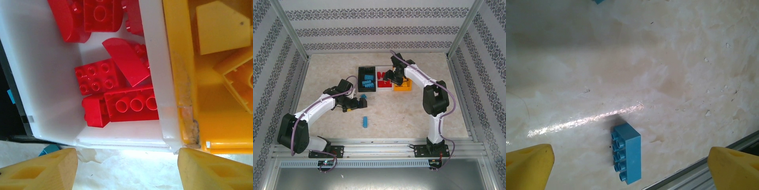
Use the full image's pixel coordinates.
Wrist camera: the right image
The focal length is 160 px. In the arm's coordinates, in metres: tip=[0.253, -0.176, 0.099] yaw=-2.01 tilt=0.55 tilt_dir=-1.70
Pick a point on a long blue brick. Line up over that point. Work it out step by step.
Long blue brick: pixel (626, 156)
Going straight down, the gripper lands at: (590, 107)
Offset right in the picture ~ 0.028 m
Offset up in the picture ~ -0.050 m
Picture right, in the arm's axes = (cos(yaw), sin(yaw)) = (cos(-2.01), sin(-2.01)) = (-0.425, -0.905)
Picture up, in the arm's axes = (-sin(yaw), cos(yaw)) = (0.905, -0.425)
Move = offset right * picture right + offset up * picture up = 0.028 * (-0.425, -0.905) + (-0.050) * (0.905, -0.425) = (-0.057, -0.004) m
Goal = tip + move = (0.253, -0.176) + (-0.057, -0.004) = (0.196, -0.180) m
Distance to move = sqrt((-0.057)**2 + (-0.004)**2) = 0.057 m
Lined up before moving (within 0.02 m)? 0.057 >= 0.02, so no
